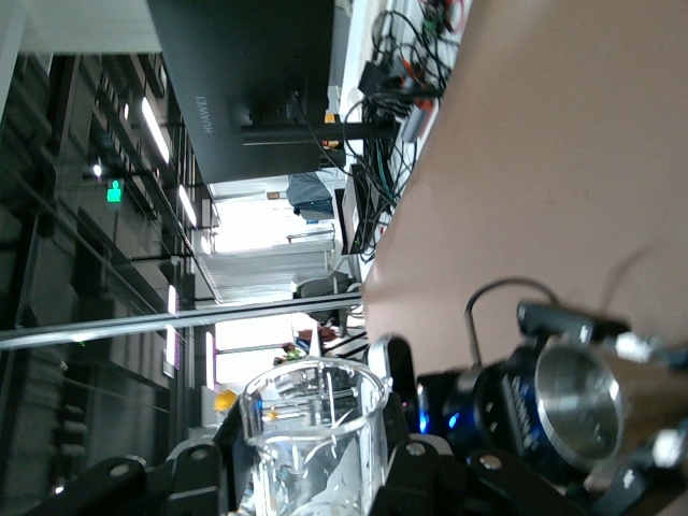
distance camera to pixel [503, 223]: 49.4 cm
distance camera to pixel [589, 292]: 36.5 cm
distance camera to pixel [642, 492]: 19.5 cm
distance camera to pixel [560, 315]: 24.8 cm
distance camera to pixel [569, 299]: 39.1 cm
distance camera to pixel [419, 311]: 83.8 cm
